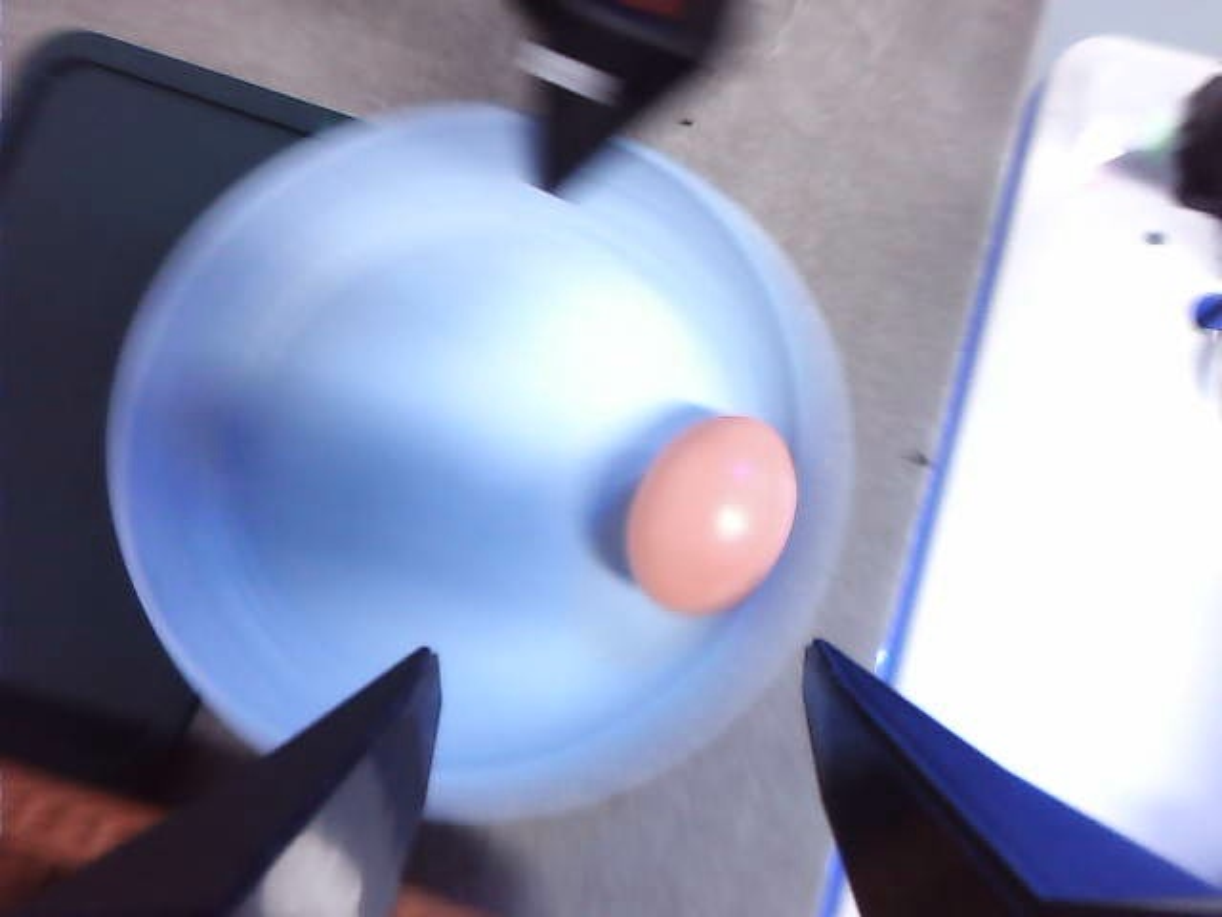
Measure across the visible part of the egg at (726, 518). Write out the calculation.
Actual size ≈ 4.5 cm
Edge pixels: (636, 488), (788, 539)
Size in the image = √((788 - 636)² + (539 - 488)²) = 160 px
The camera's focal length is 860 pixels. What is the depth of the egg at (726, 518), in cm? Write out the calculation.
Depth = focal length · actual size / size in the image = 860 · 4.5 / 160 = 24.2 cm
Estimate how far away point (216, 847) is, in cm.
7.5
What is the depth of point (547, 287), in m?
0.255
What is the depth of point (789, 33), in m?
0.359
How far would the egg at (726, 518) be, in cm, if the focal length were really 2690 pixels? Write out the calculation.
Depth = focal length · actual size / size in the image = 2690 · 4.5 / 160 = 75.7 cm
